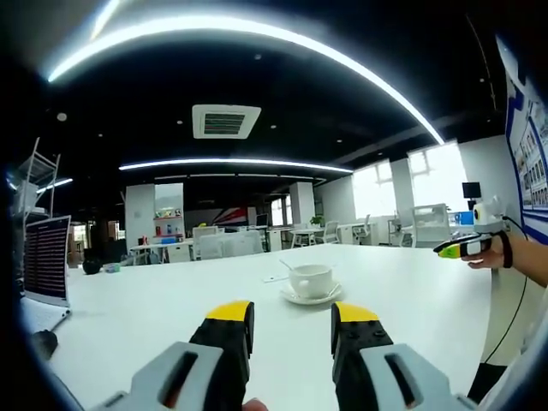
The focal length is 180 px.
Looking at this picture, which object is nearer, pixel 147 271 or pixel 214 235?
pixel 147 271

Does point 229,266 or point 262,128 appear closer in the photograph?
point 229,266

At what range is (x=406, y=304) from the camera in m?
0.276

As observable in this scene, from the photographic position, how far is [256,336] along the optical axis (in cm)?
25.0

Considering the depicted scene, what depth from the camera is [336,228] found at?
13.757 feet

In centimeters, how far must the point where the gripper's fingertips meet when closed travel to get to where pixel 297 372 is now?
13.6

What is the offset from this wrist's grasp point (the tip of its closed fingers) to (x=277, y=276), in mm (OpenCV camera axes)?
(-32, 137, 479)

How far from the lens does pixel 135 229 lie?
3.789m

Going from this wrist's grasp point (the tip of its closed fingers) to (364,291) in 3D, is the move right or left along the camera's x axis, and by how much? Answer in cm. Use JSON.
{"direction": "right", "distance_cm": 18.8}

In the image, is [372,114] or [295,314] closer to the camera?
[295,314]

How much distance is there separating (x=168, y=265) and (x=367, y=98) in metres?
3.035

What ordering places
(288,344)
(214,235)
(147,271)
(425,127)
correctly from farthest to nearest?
1. (425,127)
2. (214,235)
3. (147,271)
4. (288,344)

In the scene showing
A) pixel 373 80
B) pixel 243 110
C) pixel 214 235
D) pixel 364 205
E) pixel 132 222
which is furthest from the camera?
pixel 364 205

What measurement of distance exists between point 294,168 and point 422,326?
5489 millimetres

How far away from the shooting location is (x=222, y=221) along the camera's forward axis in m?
5.304

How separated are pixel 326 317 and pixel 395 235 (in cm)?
503.0

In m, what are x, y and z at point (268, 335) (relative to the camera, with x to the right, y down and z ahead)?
(-0.032, 0.185, 0.255)

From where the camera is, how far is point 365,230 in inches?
173.32

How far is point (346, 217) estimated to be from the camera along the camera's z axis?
6023mm

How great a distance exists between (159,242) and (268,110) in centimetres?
330.4

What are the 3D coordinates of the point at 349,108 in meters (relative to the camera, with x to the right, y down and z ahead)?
(0.976, -1.799, 2.319)

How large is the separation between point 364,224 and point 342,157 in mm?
1901

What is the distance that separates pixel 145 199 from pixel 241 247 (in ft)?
15.769

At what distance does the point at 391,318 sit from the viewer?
0.243m

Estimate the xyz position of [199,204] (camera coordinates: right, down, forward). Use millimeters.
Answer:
(-2689, -557, 5061)

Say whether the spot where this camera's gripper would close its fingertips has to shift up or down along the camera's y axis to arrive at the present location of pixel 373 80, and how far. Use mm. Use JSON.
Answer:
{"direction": "up", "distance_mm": 1744}

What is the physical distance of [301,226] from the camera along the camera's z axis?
529.3 centimetres
